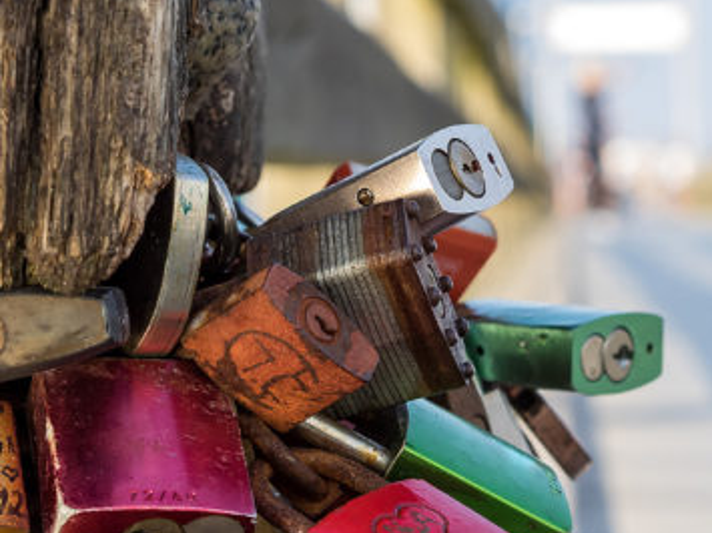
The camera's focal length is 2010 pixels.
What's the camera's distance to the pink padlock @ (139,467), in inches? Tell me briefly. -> The camera is 15.9 inches from the pink padlock @ (139,467).
